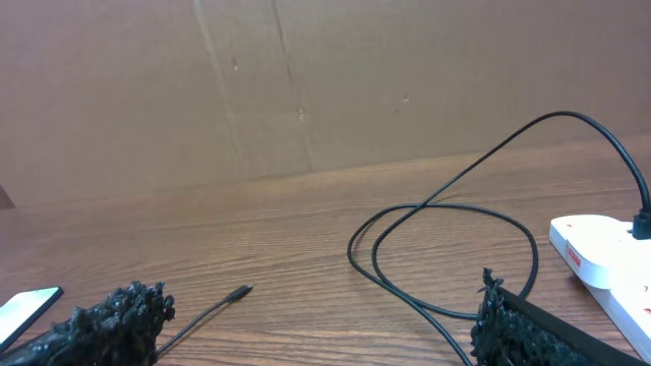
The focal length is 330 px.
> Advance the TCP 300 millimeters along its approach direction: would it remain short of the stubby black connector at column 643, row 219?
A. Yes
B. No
B.
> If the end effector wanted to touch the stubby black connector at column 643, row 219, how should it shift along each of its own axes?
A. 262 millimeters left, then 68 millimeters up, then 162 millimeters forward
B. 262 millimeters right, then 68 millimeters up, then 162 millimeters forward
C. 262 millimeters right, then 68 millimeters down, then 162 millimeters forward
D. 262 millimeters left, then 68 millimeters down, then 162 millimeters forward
C.
